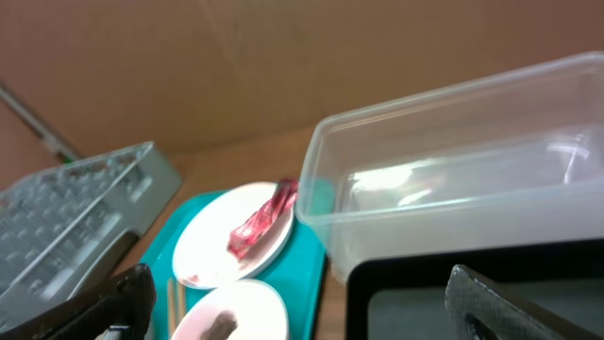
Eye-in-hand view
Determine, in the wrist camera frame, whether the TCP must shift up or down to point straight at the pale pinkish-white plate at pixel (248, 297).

down

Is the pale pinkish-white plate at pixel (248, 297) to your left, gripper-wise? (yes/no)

yes

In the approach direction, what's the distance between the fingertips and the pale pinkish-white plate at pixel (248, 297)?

6.5 inches

